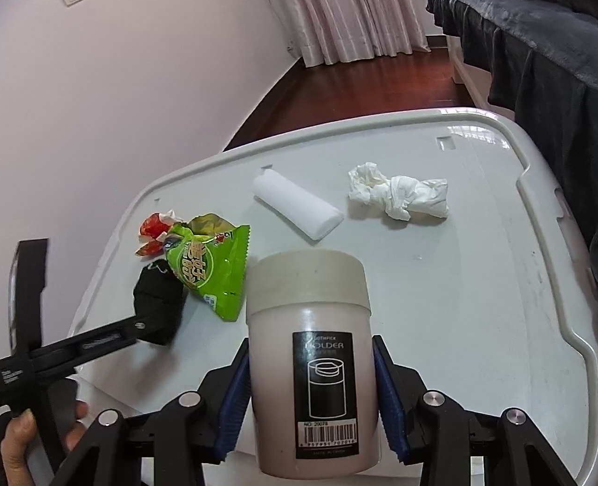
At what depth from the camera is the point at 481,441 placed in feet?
0.171

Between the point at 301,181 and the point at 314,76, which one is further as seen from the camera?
the point at 314,76

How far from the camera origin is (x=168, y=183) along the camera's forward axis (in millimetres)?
484

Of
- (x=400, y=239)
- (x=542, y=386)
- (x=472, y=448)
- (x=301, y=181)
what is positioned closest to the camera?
(x=472, y=448)

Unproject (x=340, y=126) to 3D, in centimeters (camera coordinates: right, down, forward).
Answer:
(5.3, -15.8, 35.9)

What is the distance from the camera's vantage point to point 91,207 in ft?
2.068

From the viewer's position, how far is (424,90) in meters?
1.113

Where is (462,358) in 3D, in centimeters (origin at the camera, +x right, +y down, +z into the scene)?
(10.4, 7.1, 15.0)

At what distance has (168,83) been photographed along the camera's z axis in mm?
837

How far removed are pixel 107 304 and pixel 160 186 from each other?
242 mm

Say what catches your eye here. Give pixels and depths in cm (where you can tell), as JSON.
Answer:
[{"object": "tissue", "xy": [399, 193], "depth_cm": 21.9}, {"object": "pink wall", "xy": [78, 116]}, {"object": "beige toothpick holder jar", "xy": [311, 358], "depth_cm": 7.8}, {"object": "dark blanket", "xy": [590, 92]}, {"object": "sock", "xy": [159, 307], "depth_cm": 23.9}, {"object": "roll", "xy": [297, 207], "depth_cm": 27.6}]

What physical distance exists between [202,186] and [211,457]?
409 millimetres

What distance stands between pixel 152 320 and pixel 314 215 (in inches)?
6.78

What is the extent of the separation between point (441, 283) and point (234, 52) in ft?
4.665

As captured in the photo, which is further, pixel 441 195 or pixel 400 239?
pixel 400 239

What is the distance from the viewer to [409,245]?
220 millimetres

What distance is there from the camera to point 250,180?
370mm

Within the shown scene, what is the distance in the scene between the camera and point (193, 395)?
73mm
